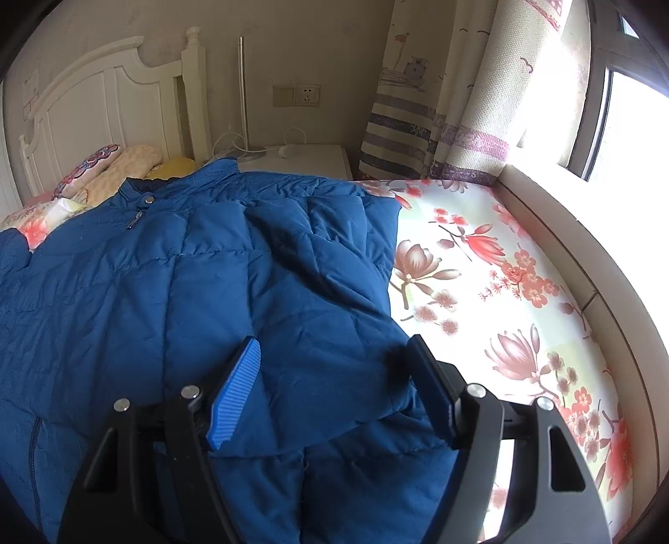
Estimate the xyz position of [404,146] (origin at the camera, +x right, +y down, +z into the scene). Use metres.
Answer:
(0.184, -0.333, 0.592)

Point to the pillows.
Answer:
(113, 168)

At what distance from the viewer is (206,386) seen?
7.6cm

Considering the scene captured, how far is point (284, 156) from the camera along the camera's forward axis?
76.4 cm

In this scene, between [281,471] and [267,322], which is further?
[267,322]

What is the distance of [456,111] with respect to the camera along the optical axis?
10.29 inches

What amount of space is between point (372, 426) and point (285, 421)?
3.6cm

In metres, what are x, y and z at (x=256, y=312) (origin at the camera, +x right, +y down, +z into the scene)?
(-0.040, 0.019, 0.129)

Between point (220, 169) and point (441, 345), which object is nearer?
point (441, 345)

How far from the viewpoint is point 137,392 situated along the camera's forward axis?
0.089m

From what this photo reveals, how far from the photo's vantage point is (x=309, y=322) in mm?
123

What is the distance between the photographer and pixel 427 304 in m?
0.181

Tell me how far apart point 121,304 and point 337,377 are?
13.6 cm

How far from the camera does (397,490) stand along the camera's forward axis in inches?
2.98

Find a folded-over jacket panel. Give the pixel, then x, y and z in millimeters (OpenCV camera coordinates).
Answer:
(326, 335), at (-3, 28, 119)

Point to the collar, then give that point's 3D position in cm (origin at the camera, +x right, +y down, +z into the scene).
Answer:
[142, 188], at (-26.5, -12.0, 27.2)

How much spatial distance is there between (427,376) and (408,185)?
28.3 cm

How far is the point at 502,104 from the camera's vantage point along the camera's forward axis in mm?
212

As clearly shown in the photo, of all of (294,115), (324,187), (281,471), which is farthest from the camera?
(294,115)

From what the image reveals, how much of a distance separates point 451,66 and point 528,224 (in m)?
0.332
